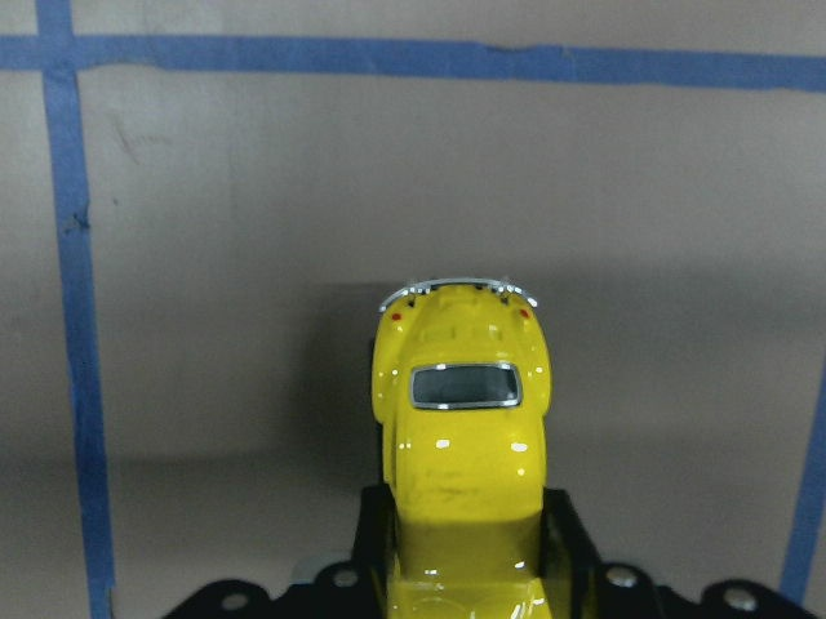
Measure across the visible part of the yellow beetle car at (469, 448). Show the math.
Actual size ≈ 4.0 cm
Edge pixels: (382, 448), (545, 448)
Size in the image = 545 - 382 = 163 px
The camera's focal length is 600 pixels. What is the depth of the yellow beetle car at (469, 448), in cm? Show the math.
Depth = focal length × actual size / size in the image = 600 × 4.0 / 163 = 14.7 cm
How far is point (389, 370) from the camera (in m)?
0.15
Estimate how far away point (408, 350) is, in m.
0.15
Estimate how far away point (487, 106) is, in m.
0.18
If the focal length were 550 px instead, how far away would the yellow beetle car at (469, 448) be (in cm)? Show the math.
Depth = focal length × actual size / size in the image = 550 × 4.0 / 163 = 13.5 cm
